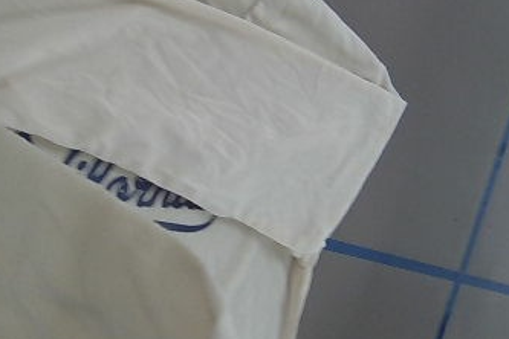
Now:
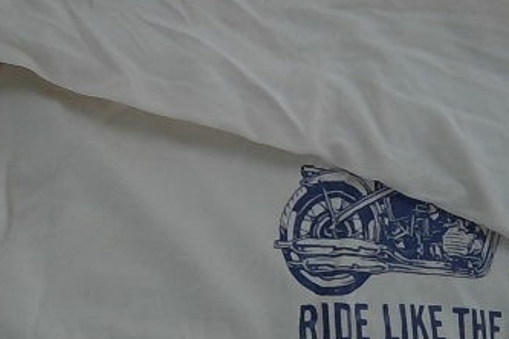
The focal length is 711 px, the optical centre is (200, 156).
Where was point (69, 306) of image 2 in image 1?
out of view
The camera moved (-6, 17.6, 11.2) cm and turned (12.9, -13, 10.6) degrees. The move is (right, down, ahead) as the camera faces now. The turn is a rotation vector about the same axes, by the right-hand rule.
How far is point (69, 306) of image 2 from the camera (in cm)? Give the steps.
Same point in image 1: out of view, so can't triangulate
Depth by eye ≈ 26.9 cm
